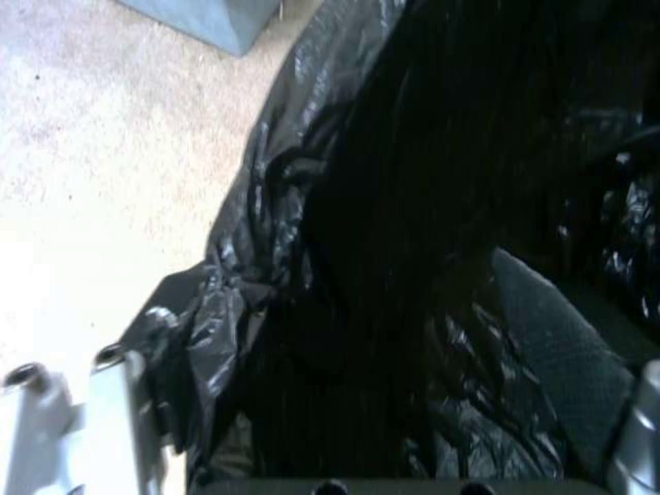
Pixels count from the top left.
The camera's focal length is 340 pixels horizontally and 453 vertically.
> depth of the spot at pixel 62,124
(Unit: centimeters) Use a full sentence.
The distance between the lens and the spot at pixel 62,124 is 45.5 centimeters.
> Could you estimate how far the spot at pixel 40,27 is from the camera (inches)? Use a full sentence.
The range from the camera to the spot at pixel 40,27 is 20.7 inches.
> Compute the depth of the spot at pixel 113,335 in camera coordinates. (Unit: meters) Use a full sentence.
In this image, the depth of the spot at pixel 113,335 is roughly 0.341 meters.
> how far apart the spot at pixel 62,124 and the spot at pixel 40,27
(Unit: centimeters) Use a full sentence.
From the spot at pixel 62,124 to the spot at pixel 40,27 it is 17.9 centimeters.
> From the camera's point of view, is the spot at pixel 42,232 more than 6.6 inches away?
Yes
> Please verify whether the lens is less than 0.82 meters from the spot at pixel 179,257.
Yes
